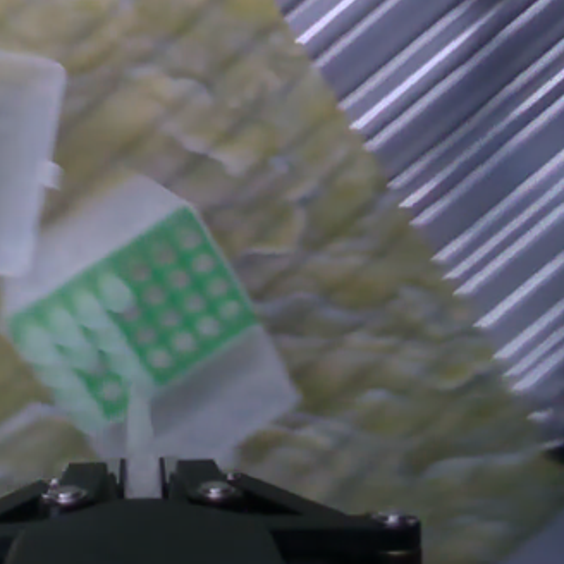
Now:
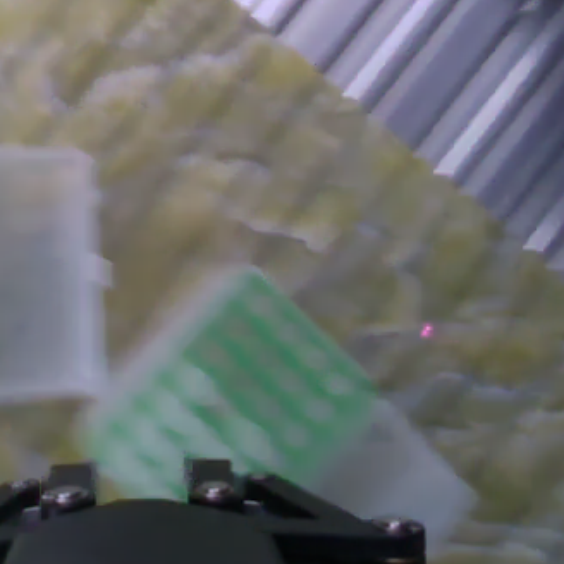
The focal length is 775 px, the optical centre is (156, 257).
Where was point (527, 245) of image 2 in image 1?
[403, 203]
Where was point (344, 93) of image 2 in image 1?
[297, 39]
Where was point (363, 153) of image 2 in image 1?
[295, 95]
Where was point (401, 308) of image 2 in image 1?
[285, 235]
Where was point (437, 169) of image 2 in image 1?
[354, 123]
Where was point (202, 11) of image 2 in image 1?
out of view
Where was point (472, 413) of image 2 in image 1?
[316, 328]
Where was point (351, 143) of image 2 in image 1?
[288, 83]
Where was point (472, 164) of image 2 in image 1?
[380, 125]
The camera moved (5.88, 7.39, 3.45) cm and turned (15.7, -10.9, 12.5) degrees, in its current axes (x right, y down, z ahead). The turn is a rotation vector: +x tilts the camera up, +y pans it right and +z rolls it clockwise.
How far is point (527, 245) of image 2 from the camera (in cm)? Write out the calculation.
Match in image 1: (403, 203)
Lens distortion: small
Corrected for the turn = (403, 203) rotated by (-15.7, 10.9, -12.5) degrees = (585, 346)
Parallax in y = 346 - 245 = 101 px
Pixels from centre = 346 - 257 = 89 px
Depth = (focal length × move down - pixels from centre × move ahead) / parallax = (775 × 7.39 - 89 × 3.45) / 101 = (5727.25 - 307.05) / 101 = 5420.2 / 101 = 53.7 cm
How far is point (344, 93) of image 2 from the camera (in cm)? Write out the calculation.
Match in image 1: (297, 39)
Lens distortion: small
Corrected for the turn = (297, 39) rotated by (-15.7, 10.9, -12.5) degrees = (418, 209)
Parallax in y = 209 - 93 = 116 px
Pixels from centre = 209 - 257 = -48 px
Depth = (focal length × move down - pixels from centre × move ahead) / parallax = (775 × 7.39 - (-48) × 3.45) / 116 = (5727.25 - (-165.6)) / 116 = 5892.85 / 116 = 50.8 cm
